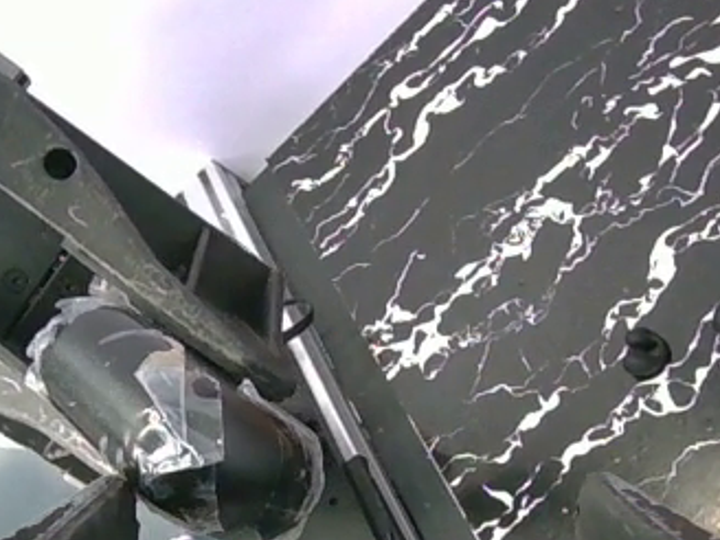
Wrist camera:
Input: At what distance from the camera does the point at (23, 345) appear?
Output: 22 cm.
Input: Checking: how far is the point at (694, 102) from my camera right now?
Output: 51 cm.
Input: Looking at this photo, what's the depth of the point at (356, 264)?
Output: 62 cm.
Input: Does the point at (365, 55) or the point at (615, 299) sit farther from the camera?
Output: The point at (365, 55).
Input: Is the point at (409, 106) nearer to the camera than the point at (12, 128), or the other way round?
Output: The point at (12, 128).
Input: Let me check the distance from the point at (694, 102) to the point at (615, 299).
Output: 13 cm.
